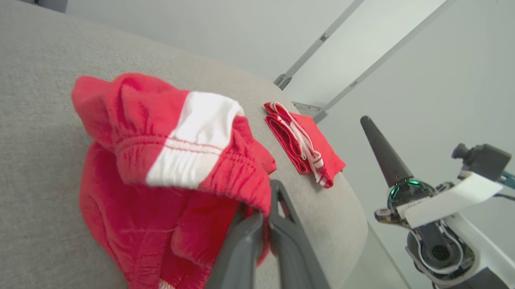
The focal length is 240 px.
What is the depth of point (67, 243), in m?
0.156
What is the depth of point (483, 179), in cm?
21.0
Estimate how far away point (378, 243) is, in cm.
106.2
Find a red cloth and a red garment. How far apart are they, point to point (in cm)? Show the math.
Red cloth: at (314, 158), depth ~ 43.1 cm
Red garment: at (163, 226), depth ~ 12.4 cm
Gap across the image ~ 14.5 cm
Depth gap = 43.1 - 12.4 = 30.7 cm
Distance = sqrt(gap across the image**2 + depth gap**2) = sqrt(14.5**2 + 30.7**2) = 34.0 cm
